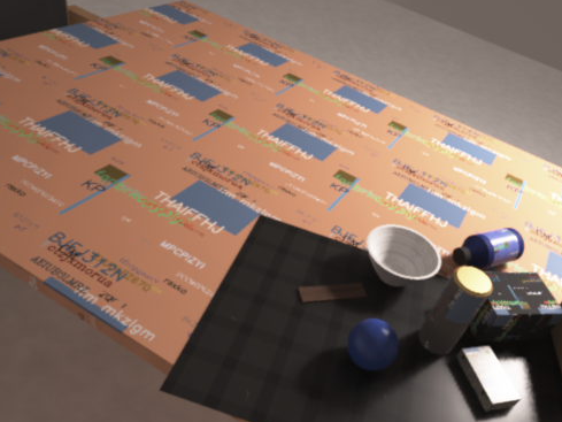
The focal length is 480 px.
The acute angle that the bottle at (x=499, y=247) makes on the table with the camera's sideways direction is 24 deg.
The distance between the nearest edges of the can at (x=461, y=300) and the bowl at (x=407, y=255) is 1.9 inches.
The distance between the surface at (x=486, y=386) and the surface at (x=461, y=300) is 5.1 inches.
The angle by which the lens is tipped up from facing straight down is 52 deg.
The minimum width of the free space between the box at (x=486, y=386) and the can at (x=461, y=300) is 0.4 inches.
